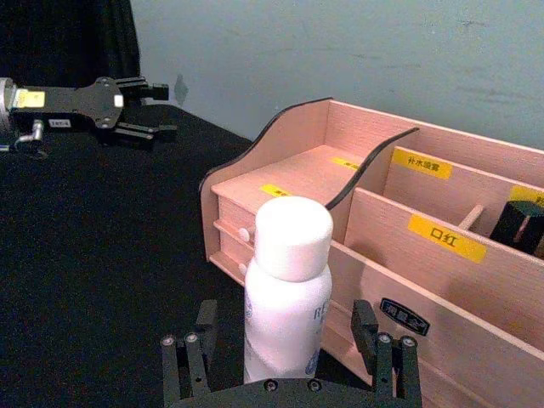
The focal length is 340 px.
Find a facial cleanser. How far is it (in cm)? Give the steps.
Location: (289, 297)
Edges: (245, 289), (331, 290)
Size in pixels = sqrt((331 - 245)^2 + (290 - 289)^2) = 86 px
Actual size ≈ 4.2 cm
Depth = focal length * actual size / size in pixels = 340 * 4.2 / 86 = 16.6 cm
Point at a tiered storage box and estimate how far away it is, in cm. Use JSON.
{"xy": [280, 170], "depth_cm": 34.1}
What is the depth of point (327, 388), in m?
0.103
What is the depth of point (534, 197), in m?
0.233
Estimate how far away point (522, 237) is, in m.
0.212
